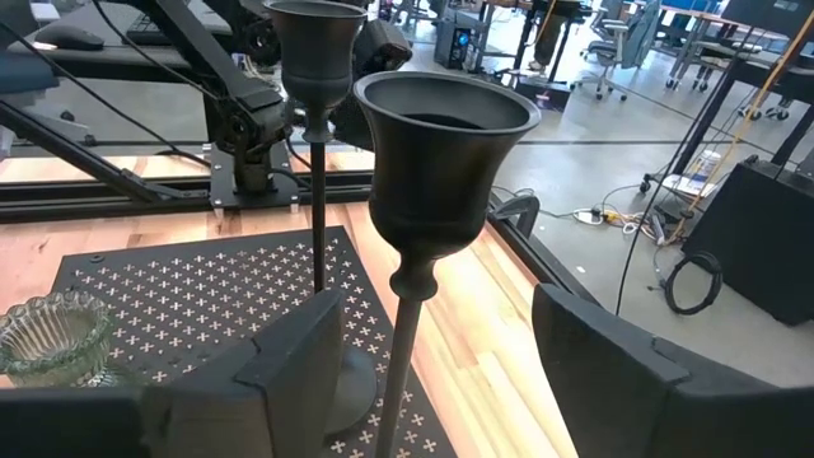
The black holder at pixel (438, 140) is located 0.049m from the end effector's fingertips.
